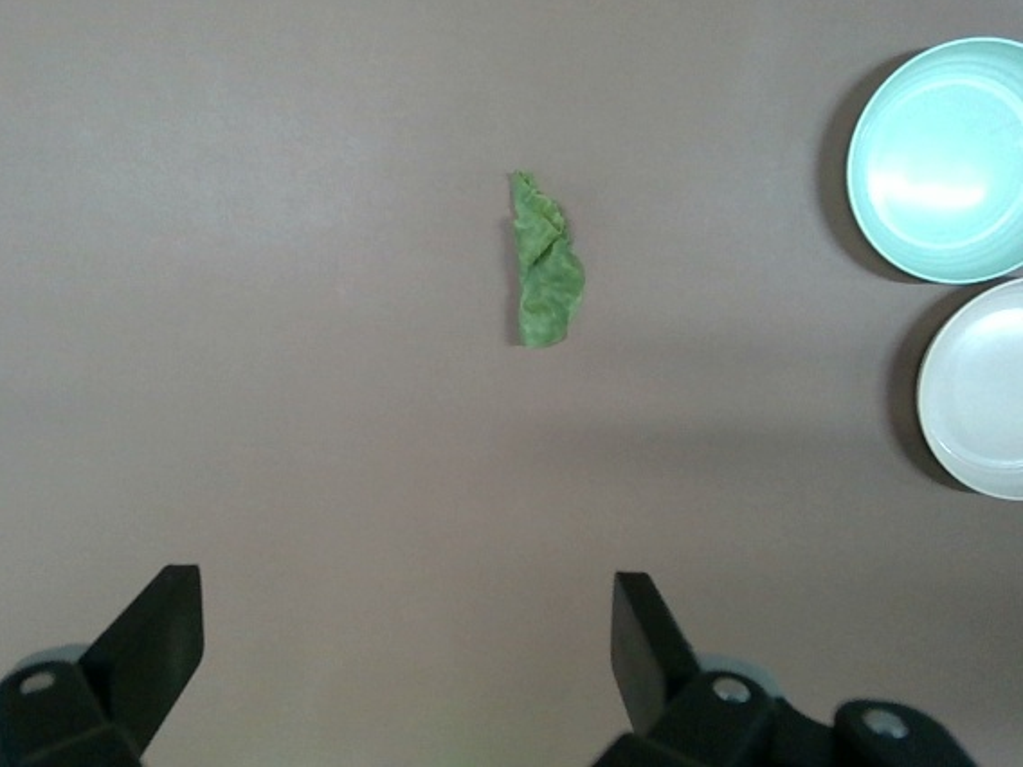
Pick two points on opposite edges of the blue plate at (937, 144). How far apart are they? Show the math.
Real span ≈ 18.9 cm
Edges: (934, 49), (934, 279)
Span in pixels = 279 - 49 = 230 px
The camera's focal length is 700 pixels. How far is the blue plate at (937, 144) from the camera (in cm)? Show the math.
Depth = focal length * real span / span in pixels = 700 * 18.9 / 230 = 57.5 cm
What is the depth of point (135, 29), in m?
0.60
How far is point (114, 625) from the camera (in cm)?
12.2
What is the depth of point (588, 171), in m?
0.61
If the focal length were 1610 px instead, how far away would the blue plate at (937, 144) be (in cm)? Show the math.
Depth = focal length * real span / span in pixels = 1610 * 18.9 / 230 = 132.3 cm
